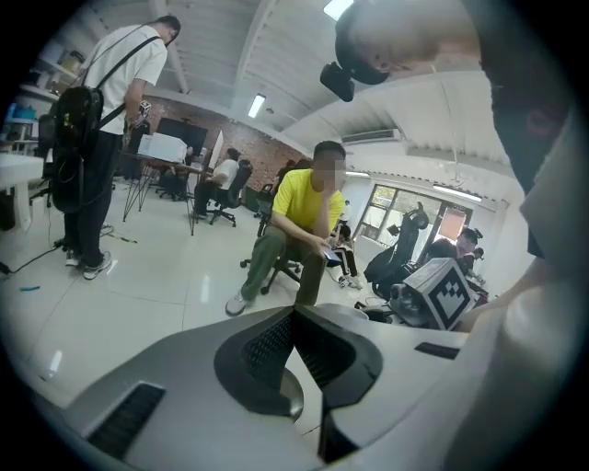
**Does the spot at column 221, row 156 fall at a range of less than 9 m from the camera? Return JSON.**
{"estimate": true}

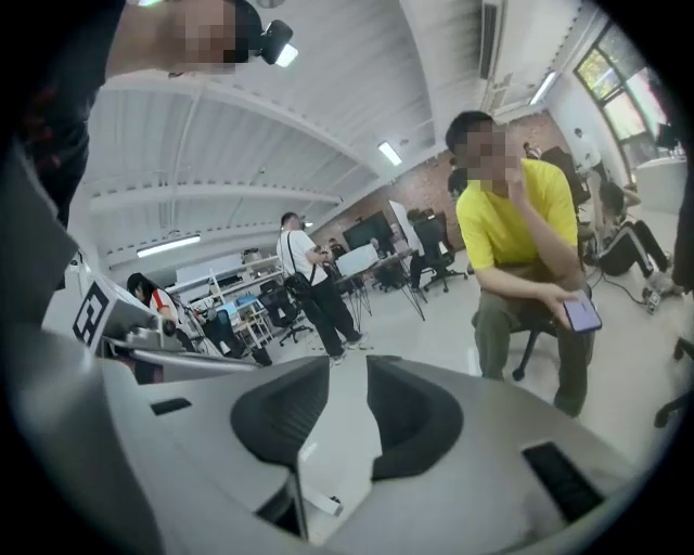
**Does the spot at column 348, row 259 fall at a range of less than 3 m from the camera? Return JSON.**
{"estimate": true}

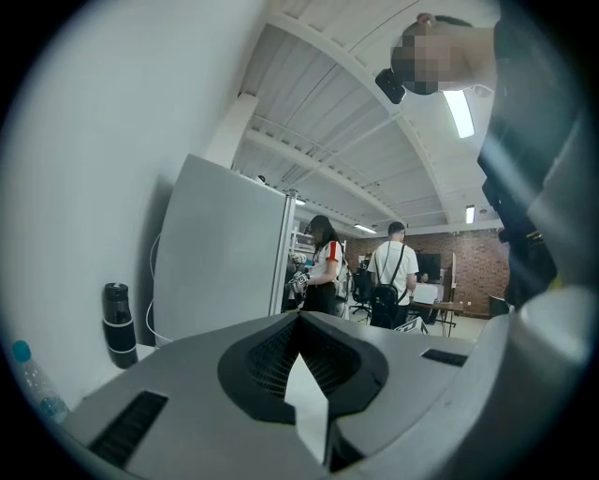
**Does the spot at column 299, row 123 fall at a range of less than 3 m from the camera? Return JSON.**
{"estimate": true}

